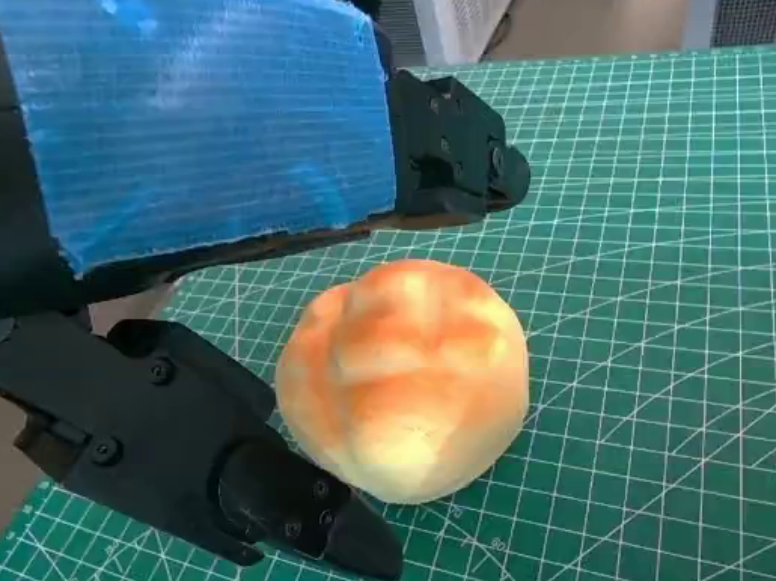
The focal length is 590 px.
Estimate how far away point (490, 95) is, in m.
0.320
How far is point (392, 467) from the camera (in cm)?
15.6
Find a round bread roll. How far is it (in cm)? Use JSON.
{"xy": [404, 375], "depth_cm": 15.6}
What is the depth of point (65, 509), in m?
0.209
